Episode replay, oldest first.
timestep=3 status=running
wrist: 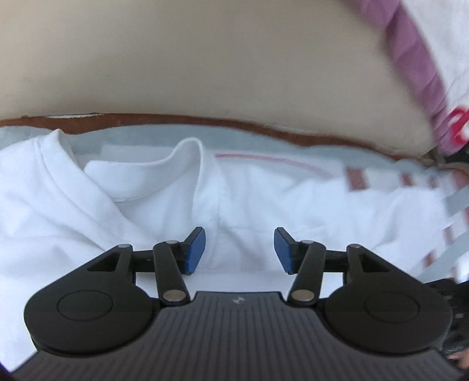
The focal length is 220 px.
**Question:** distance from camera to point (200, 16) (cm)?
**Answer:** around 12.9 centimetres

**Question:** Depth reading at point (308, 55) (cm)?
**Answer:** around 17.8 centimetres

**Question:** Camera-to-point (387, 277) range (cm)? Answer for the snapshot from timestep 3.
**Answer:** around 6.5 centimetres

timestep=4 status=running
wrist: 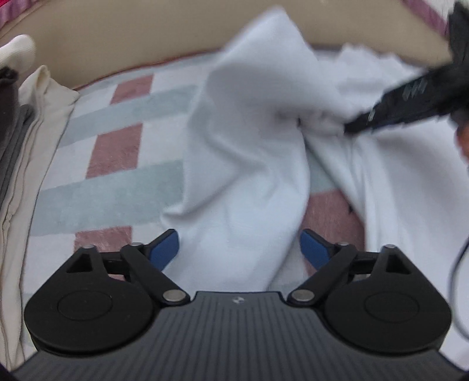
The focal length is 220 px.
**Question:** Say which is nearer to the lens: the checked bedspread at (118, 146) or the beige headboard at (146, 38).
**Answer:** the checked bedspread

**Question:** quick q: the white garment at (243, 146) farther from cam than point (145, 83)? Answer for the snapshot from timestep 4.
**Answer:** no

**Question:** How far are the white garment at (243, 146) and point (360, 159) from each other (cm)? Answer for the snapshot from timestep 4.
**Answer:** around 11.7 centimetres

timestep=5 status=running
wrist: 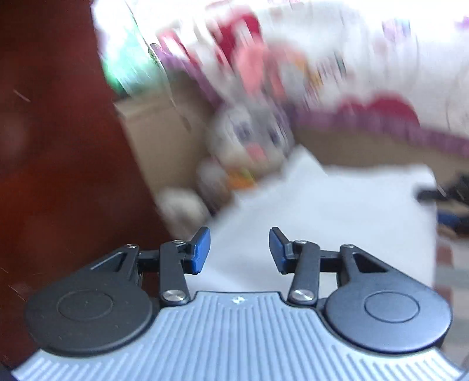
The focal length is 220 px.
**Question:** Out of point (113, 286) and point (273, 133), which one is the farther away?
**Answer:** point (273, 133)

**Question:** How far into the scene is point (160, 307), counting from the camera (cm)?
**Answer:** around 6.0 centimetres

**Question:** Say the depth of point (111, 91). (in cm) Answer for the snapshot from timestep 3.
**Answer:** around 17.0 centimetres

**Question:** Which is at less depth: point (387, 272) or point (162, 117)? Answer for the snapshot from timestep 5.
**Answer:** point (387, 272)

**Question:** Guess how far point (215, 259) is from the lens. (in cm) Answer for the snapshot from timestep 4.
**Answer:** around 15.4 centimetres

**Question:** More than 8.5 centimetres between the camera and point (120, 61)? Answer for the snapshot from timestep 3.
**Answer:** yes

